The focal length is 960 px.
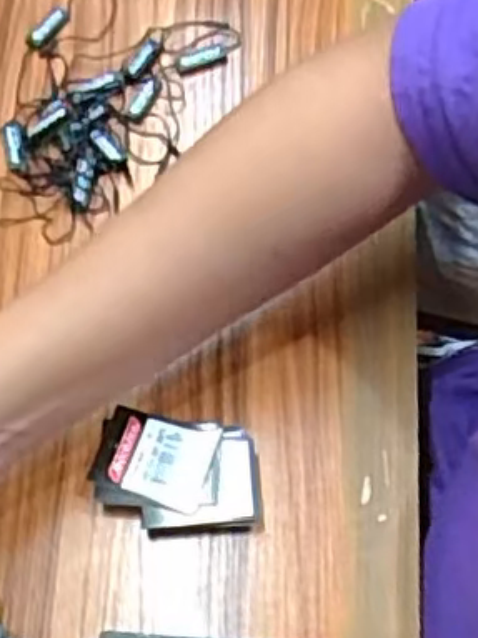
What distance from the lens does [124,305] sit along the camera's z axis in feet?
1.219

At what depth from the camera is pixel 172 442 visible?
17.03 inches

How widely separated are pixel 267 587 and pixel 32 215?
0.222m

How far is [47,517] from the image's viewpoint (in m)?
0.440

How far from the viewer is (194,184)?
374mm

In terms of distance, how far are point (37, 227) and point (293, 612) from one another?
23.1 centimetres

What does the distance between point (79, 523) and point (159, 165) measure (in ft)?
0.629

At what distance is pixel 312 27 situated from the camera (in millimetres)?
551

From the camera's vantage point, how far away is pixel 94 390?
38.2cm

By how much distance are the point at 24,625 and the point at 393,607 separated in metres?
0.163

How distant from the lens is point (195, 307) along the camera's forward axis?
0.379 m

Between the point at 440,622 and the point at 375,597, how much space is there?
0.109ft

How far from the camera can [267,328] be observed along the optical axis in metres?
0.469

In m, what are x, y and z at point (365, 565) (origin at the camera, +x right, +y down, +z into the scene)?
(0.057, 0.112, 0.423)

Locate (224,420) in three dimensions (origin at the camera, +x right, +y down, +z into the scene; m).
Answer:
(-0.007, 0.049, 0.456)

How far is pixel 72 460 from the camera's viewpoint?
448 millimetres

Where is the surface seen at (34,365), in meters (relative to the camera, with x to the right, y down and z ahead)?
(-0.077, 0.018, 0.368)
